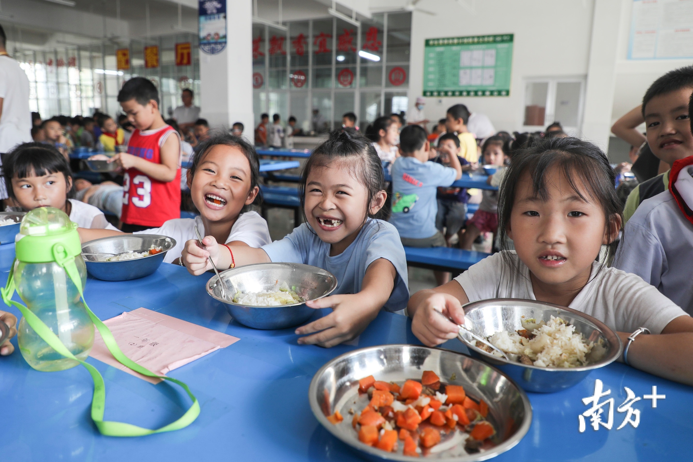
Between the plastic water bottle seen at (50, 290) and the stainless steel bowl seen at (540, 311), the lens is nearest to the plastic water bottle.
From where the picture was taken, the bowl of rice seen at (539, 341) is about 63.4cm away.
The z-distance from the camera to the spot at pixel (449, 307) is 62.4cm.
